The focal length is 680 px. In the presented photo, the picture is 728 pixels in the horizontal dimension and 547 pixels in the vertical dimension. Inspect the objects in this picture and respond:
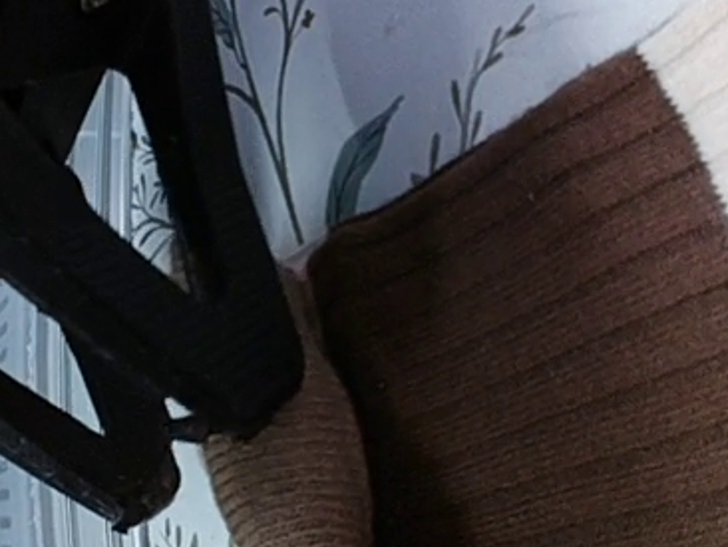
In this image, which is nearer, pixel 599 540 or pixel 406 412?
pixel 599 540

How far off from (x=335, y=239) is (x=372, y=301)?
0.015 meters

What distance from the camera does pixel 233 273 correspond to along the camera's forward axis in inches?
3.36

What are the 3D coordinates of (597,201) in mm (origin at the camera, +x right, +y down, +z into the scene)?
(29, -9, 80)

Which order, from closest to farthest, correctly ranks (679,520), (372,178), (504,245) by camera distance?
(679,520), (504,245), (372,178)

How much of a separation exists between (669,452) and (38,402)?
0.095 metres

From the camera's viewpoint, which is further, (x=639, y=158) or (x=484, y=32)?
(x=484, y=32)

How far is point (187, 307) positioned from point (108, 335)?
1.0cm

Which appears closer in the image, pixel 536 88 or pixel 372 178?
pixel 536 88

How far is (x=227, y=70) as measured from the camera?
0.154 m

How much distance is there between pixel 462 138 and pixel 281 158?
4.4 centimetres

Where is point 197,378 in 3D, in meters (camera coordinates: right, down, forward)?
(-0.019, 0.012, 0.075)

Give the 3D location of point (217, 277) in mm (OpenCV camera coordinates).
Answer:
(-19, 1, 85)

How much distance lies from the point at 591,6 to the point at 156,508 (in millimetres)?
105

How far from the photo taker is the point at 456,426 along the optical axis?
0.290 ft

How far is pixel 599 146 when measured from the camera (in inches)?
3.18

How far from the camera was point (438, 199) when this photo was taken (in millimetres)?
99

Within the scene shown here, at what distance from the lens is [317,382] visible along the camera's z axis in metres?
0.093

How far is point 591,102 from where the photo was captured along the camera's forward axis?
0.273 ft

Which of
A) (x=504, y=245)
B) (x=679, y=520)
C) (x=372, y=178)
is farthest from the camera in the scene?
(x=372, y=178)

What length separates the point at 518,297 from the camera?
0.085 metres

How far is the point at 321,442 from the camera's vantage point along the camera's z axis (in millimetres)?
88

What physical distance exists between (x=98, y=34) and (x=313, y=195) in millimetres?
50
